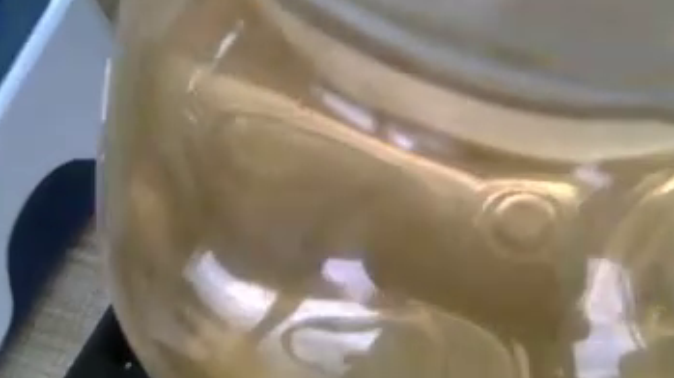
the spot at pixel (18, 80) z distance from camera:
6.4 inches.
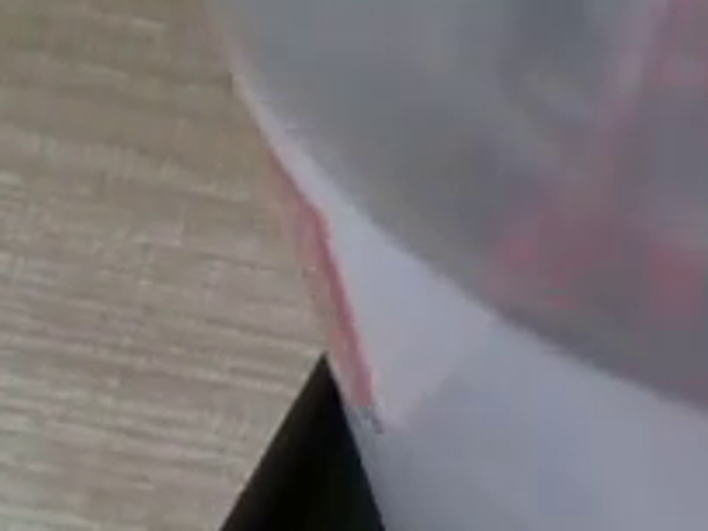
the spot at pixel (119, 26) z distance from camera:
9.2 inches.
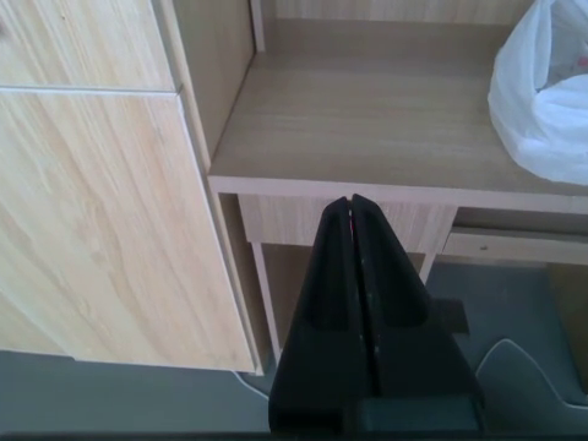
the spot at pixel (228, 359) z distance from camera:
33.8 inches.
